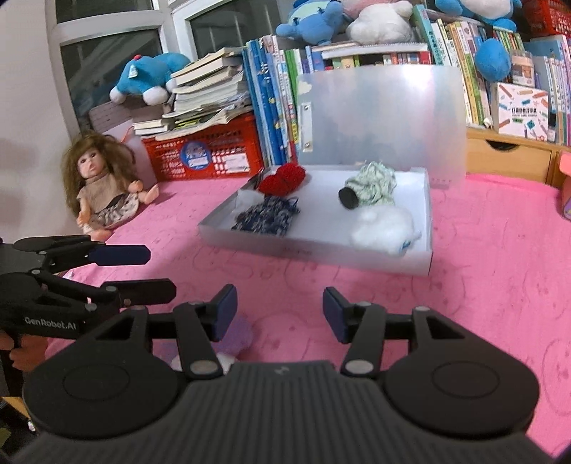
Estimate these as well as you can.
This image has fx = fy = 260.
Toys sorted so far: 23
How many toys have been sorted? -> 23 toys
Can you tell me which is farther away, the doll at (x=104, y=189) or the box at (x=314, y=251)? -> The doll
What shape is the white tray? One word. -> Rectangular
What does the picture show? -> A black gripper reaches over a pink surface with a white tray of soft-looking items, surrounded by books, stuffed toys and a long-haired doll.
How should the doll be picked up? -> Gently, around its body
